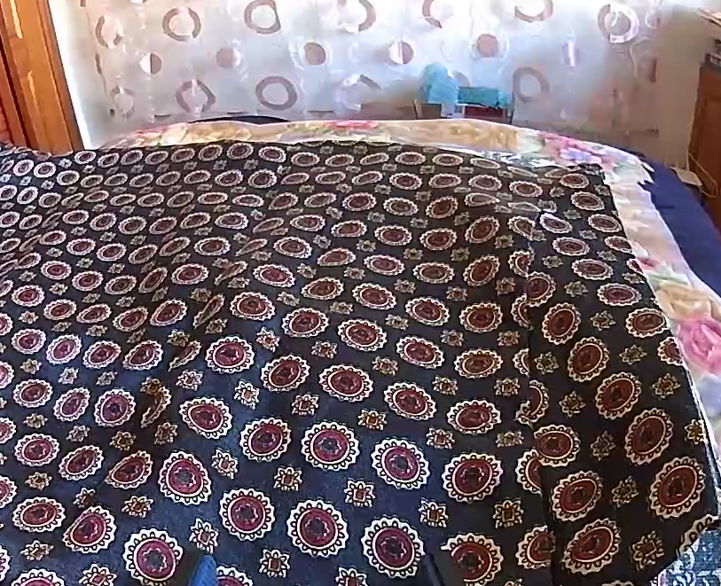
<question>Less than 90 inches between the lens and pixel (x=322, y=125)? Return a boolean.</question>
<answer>True</answer>
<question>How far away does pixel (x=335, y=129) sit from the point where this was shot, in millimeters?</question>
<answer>1281 millimeters</answer>
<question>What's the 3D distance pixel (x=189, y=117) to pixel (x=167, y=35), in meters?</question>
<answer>0.35 meters</answer>
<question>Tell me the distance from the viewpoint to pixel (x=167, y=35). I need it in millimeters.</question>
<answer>1840 millimeters</answer>
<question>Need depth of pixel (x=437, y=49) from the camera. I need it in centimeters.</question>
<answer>177 centimeters</answer>
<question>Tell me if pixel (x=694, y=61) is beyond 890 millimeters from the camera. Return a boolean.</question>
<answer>True</answer>
